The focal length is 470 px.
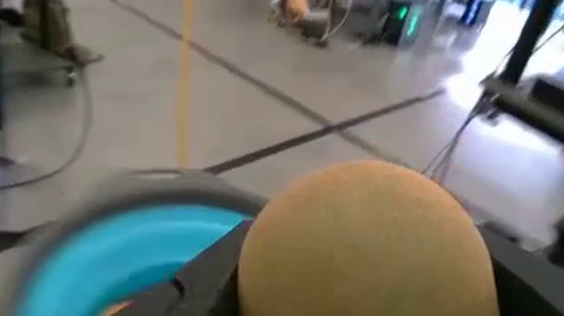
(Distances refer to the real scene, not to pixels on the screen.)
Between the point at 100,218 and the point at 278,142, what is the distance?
2428 millimetres

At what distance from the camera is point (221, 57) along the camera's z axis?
145.52 inches

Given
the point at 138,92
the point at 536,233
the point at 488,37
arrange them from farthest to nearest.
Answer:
1. the point at 488,37
2. the point at 138,92
3. the point at 536,233

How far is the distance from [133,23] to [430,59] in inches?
111.29

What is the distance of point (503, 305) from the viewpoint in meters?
0.09

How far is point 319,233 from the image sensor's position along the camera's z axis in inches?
3.14

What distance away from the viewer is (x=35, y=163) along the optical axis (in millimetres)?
2193

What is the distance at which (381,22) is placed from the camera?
15.211 ft

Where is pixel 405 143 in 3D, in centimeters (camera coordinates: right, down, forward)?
(81.9, -9.4, 300.0)

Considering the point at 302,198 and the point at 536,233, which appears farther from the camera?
the point at 536,233

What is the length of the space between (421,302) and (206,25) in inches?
176.82

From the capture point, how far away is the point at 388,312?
0.243 ft

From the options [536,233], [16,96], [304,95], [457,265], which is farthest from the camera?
[304,95]

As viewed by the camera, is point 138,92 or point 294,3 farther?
point 294,3

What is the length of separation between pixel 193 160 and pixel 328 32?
2.65 meters

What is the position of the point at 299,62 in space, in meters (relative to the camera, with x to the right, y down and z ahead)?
(0.160, -0.811, 3.921)

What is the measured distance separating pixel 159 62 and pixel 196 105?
688mm

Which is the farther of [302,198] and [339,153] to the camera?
[339,153]

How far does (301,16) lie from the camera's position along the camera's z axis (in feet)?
14.92

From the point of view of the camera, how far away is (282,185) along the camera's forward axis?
94.08 inches

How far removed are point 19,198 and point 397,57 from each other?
3530 millimetres

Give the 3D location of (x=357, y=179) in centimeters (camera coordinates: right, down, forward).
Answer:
(1.4, 0.4, 8.6)

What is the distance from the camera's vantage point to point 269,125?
2.90 m
